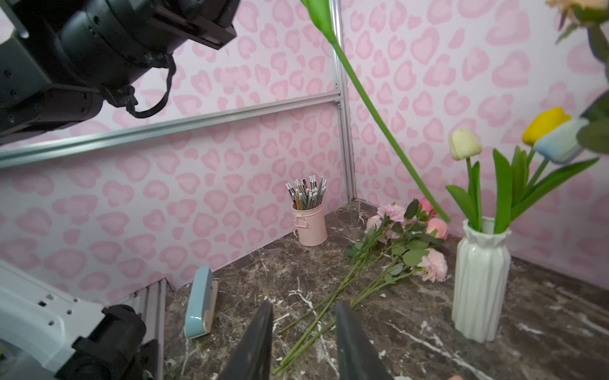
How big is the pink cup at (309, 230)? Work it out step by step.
Physical span ≈ 11.1 cm
Edges: (307, 209), (312, 246)
Span in the image = √((312 − 307)² + (246 − 209)²) = 37 px
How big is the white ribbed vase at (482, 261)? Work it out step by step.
Physical span ≈ 18.8 cm
Edges: (476, 341), (486, 218)
Span in the image = √((486 − 476)² + (341 − 218)²) = 123 px
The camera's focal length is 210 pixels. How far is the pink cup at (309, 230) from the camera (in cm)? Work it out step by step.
Distance from the camera = focal length × physical span ÷ span in the image = 210 × 11.1 ÷ 37 = 63.0 cm
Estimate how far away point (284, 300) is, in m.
0.480
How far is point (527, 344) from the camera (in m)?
0.323
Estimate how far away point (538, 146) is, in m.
0.236
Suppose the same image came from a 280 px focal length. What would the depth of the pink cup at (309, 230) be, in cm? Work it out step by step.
Distance from the camera = focal length × physical span ÷ span in the image = 280 × 11.1 ÷ 37 = 84.0 cm
